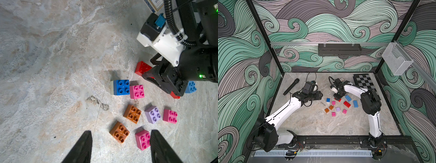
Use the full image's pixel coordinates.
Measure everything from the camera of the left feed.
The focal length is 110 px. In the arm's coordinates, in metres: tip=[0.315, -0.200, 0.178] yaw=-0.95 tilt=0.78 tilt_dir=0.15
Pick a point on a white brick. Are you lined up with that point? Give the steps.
White brick: pixel (111, 88)
Where the gripper would land if lowered vertically: (88, 111)
Gap right in the picture ≈ 0.051 m
Gap up in the picture ≈ 0.049 m
Picture right, in the arm's axes = (cos(yaw), sin(yaw)) = (cos(-0.95), sin(-0.95)) = (0.582, -0.813)
Picture up, in the arm's axes = (-sin(yaw), cos(yaw)) = (0.813, 0.582)
Move = gap right · picture right + gap up · picture up = 0.051 · (0.582, -0.813) + 0.049 · (0.813, 0.582) = (0.070, -0.013) m
New position = tip + move = (0.315, -0.200) + (0.070, -0.013) = (0.385, -0.213) m
Distance to move = √(0.070² + (-0.013)²) = 0.071 m
Lined up (within 0.02 m)? 0.071 ≥ 0.02, so no
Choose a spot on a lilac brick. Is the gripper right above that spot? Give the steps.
Lilac brick: pixel (152, 114)
Where the gripper would land if lowered vertically: (88, 111)
Gap right in the picture ≈ 0.162 m
Gap up in the picture ≈ -0.014 m
Picture right, in the arm's axes = (cos(yaw), sin(yaw)) = (cos(-0.95), sin(-0.95)) = (0.582, -0.813)
Picture up, in the arm's axes = (-sin(yaw), cos(yaw)) = (0.813, 0.582)
Move = gap right · picture right + gap up · picture up = 0.162 · (0.582, -0.813) + (-0.014) · (0.813, 0.582) = (0.083, -0.140) m
New position = tip + move = (0.315, -0.200) + (0.083, -0.140) = (0.398, -0.340) m
Distance to move = √(0.083² + (-0.140)²) = 0.163 m
Lined up (within 0.02 m)? 0.163 ≥ 0.02, so no
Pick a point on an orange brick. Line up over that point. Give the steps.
Orange brick: pixel (119, 132)
Where the gripper would land if lowered vertically: (88, 111)
Gap right in the picture ≈ 0.068 m
Gap up in the picture ≈ -0.044 m
Picture right, in the arm's axes = (cos(yaw), sin(yaw)) = (cos(-0.95), sin(-0.95)) = (0.582, -0.813)
Picture up, in the arm's axes = (-sin(yaw), cos(yaw)) = (0.813, 0.582)
Move = gap right · picture right + gap up · picture up = 0.068 · (0.582, -0.813) + (-0.044) · (0.813, 0.582) = (0.004, -0.081) m
New position = tip + move = (0.315, -0.200) + (0.004, -0.081) = (0.319, -0.281) m
Distance to move = √(0.004² + (-0.081)²) = 0.081 m
Already lined up (within 0.02 m)? 0.081 ≥ 0.02, so no
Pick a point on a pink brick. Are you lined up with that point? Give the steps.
Pink brick: pixel (142, 139)
Where the gripper would land if lowered vertically: (88, 111)
Gap right in the picture ≈ 0.131 m
Gap up in the picture ≈ -0.066 m
Picture right, in the arm's axes = (cos(yaw), sin(yaw)) = (cos(-0.95), sin(-0.95)) = (0.582, -0.813)
Picture up, in the arm's axes = (-sin(yaw), cos(yaw)) = (0.813, 0.582)
Move = gap right · picture right + gap up · picture up = 0.131 · (0.582, -0.813) + (-0.066) · (0.813, 0.582) = (0.023, -0.145) m
New position = tip + move = (0.315, -0.200) + (0.023, -0.145) = (0.338, -0.345) m
Distance to move = √(0.023² + (-0.145)²) = 0.147 m
Lined up (within 0.02 m)? 0.147 ≥ 0.02, so no
